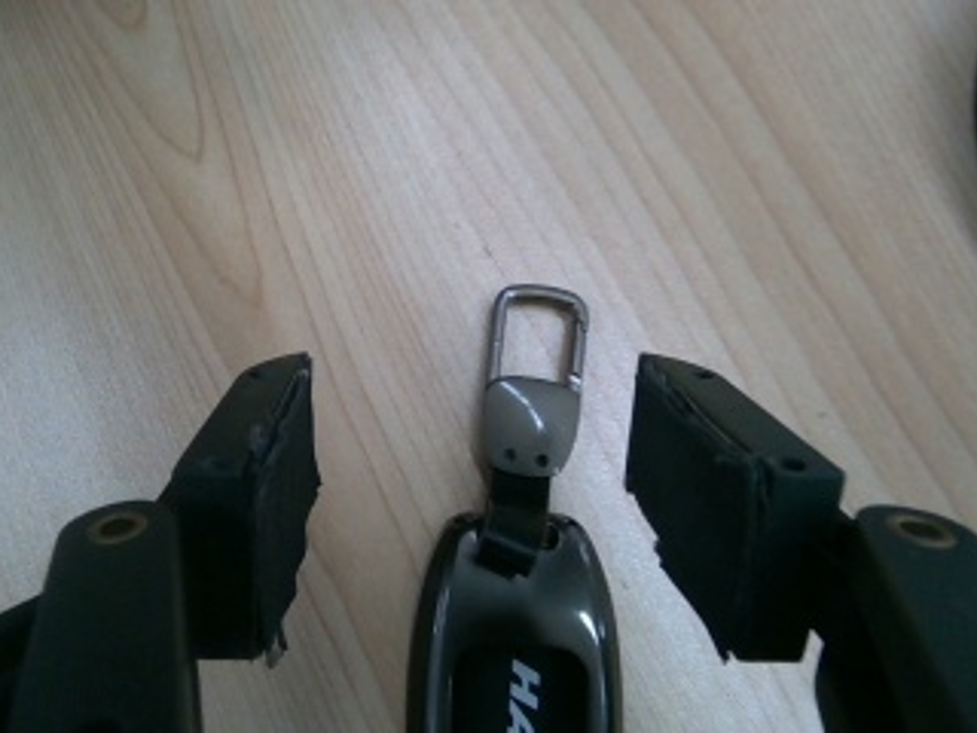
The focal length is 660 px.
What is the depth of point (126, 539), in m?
0.065
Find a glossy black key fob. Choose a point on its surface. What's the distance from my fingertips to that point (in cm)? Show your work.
Where the fingertips would meet: at (469, 417), depth ≈ 11.2 cm
Glossy black key fob: at (514, 655), depth ≈ 12.8 cm
Forward = object depth − fingertip depth = 12.8 − 11.2 = 1.6 cm
Right of the fingertips ≈ 1.0 cm
Down from the fingertips ≈ 4.7 cm
Distance = √(forward² + right² + down²) = √(1.6² + 1.0² + 4.7²) = 5.1 cm
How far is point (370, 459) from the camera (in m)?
0.149
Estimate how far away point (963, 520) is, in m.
0.145
